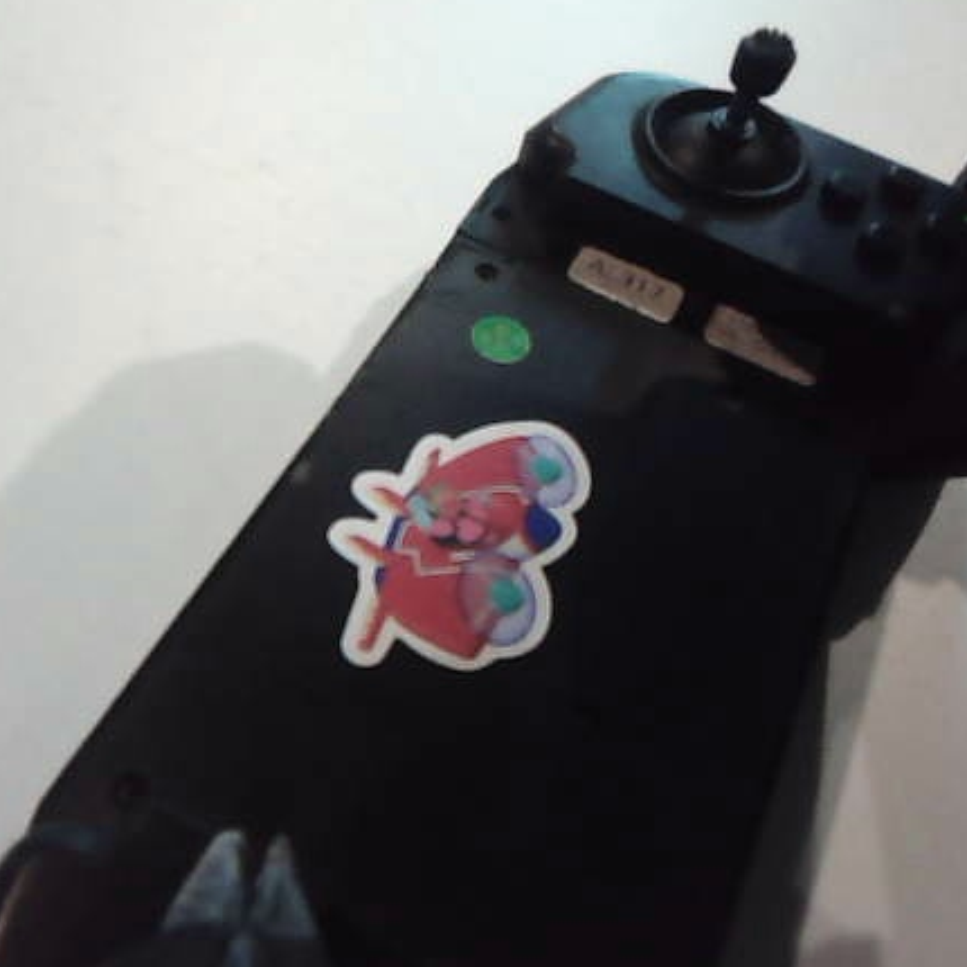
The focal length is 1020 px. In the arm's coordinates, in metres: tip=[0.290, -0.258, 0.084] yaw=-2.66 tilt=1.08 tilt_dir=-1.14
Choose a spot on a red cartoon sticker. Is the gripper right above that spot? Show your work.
Red cartoon sticker: at (464, 545)
Where the gripper would land: (239, 965)
Offset right in the picture ≈ 0.027 m
Offset up in the picture ≈ 0.052 m
Picture right, in the arm's axes = (cos(yaw), sin(yaw)) = (cos(-2.66), sin(-2.66)) = (-0.886, -0.463)
Picture up, in the arm's axes = (-sin(yaw), cos(yaw)) = (0.463, -0.886)
Move = offset right · picture right + offset up · picture up = 0.027 · (-0.886, -0.463) + 0.052 · (0.463, -0.886) = (0.000, -0.059) m
Goal = tip + move = (0.290, -0.258) + (0.000, -0.059) = (0.290, -0.317) m
Length of the move = √(0.000² + (-0.059)²) = 0.059 m
Lined up (within 0.02 m)? 0.059 ≥ 0.02, so no
